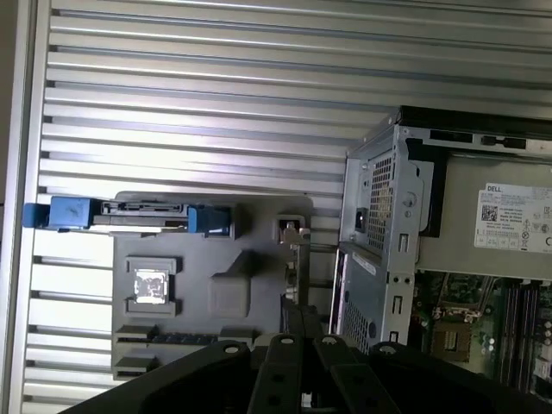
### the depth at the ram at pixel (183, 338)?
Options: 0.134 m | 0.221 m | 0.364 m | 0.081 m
0.364 m

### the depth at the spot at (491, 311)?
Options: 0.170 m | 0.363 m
0.363 m

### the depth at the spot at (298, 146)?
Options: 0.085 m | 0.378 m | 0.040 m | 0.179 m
0.378 m

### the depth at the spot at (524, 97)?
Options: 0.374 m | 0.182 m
0.374 m

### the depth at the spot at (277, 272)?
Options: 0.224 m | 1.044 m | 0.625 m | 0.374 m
0.374 m

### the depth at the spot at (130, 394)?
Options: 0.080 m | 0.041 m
0.080 m

